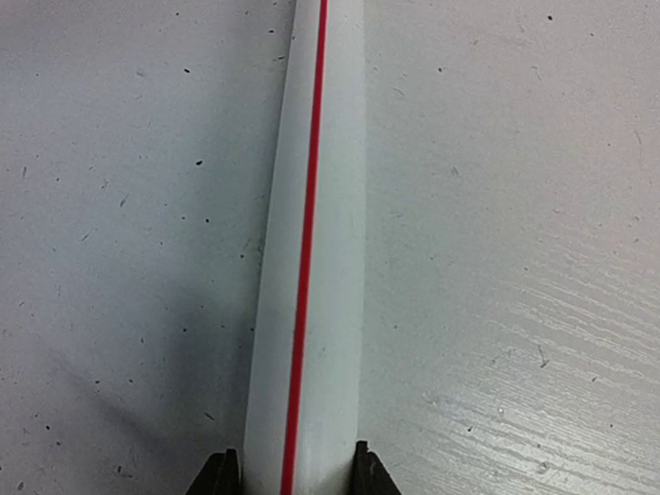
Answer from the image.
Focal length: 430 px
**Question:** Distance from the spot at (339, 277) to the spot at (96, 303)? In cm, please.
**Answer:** 7.8

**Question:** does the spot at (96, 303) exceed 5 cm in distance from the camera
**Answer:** Yes

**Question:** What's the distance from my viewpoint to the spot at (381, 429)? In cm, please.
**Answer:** 10.0

